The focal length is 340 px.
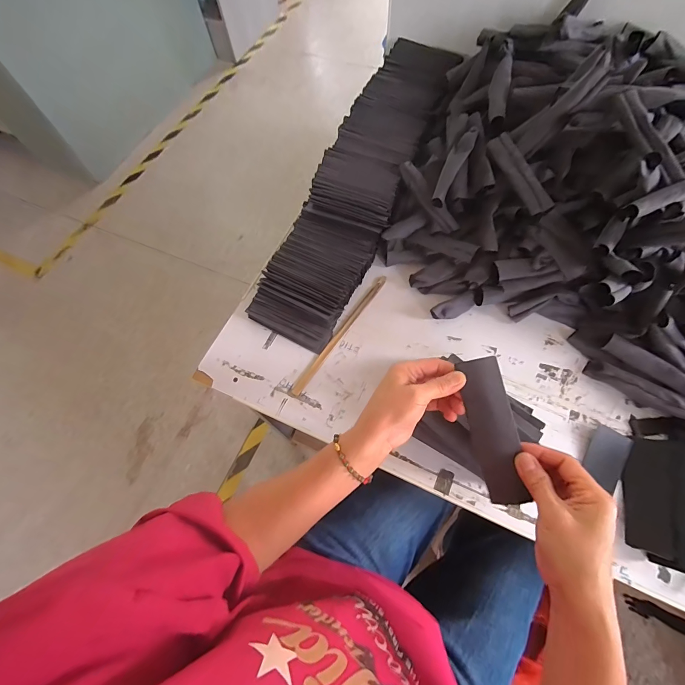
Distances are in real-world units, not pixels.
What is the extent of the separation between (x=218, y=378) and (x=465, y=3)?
92.7 cm

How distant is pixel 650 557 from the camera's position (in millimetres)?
445

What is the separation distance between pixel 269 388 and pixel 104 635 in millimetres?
390

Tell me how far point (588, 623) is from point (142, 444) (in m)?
1.416

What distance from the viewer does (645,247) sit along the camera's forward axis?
1.668ft

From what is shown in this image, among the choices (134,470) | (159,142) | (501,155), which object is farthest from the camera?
(159,142)

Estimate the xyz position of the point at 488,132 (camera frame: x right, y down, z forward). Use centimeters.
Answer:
(25.5, -36.8, 60.4)

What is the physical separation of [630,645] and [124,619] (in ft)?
4.915

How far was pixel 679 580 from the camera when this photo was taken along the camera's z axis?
43.4cm

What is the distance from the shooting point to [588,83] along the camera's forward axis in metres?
0.497

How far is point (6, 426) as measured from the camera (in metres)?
1.438

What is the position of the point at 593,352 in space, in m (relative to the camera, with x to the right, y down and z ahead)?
(0.404, 0.016, 0.549)

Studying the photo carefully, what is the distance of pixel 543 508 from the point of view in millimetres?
313

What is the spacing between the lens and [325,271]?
1.997 feet

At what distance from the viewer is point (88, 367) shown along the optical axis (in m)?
1.508

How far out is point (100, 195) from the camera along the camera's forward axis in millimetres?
2045

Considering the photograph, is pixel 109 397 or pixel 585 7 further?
pixel 109 397

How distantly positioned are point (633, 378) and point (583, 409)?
3.41 inches

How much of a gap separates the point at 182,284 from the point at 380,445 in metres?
1.471

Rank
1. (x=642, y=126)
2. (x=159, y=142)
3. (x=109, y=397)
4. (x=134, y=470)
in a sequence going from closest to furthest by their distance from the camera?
(x=642, y=126) < (x=134, y=470) < (x=109, y=397) < (x=159, y=142)

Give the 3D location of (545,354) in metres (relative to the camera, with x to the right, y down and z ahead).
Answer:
(0.340, 0.020, 0.572)

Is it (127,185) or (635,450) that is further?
(127,185)

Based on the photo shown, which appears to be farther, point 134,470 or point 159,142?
point 159,142
